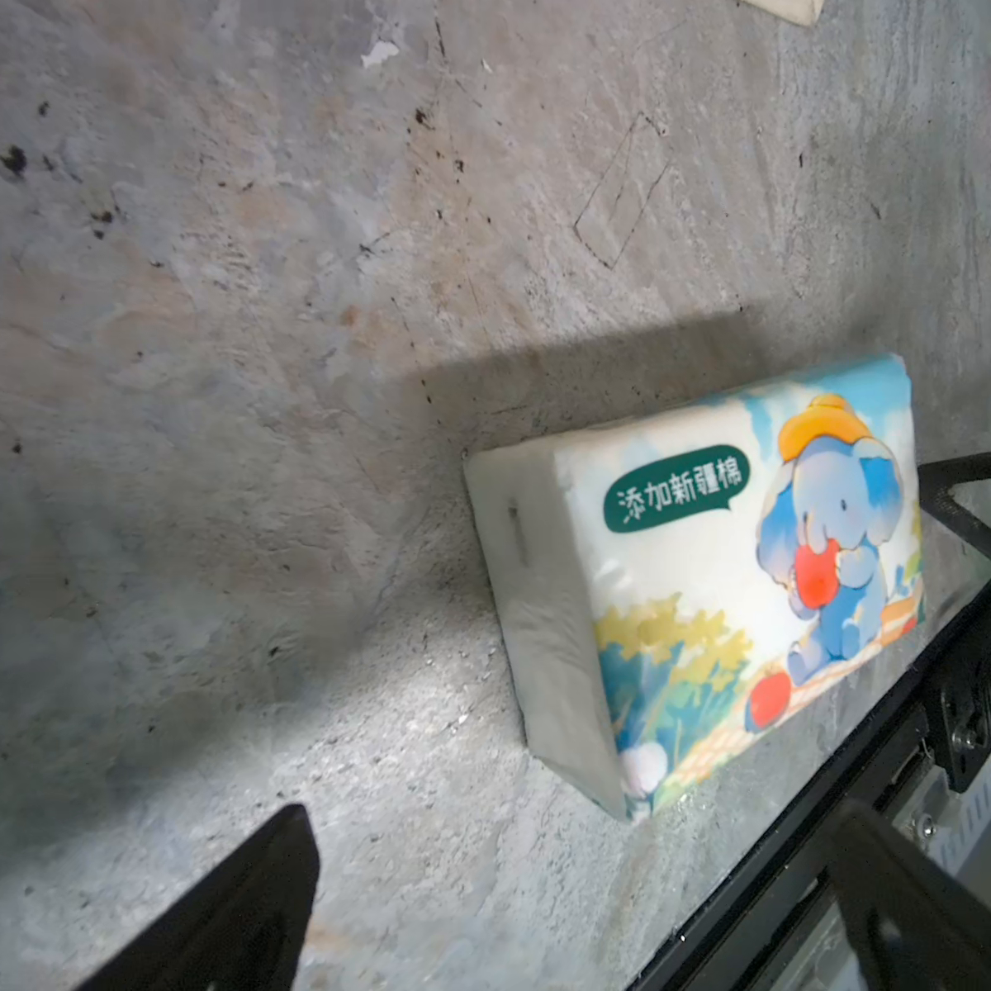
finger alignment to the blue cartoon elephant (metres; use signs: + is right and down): +0.080, -0.012
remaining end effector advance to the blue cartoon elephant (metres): 0.091
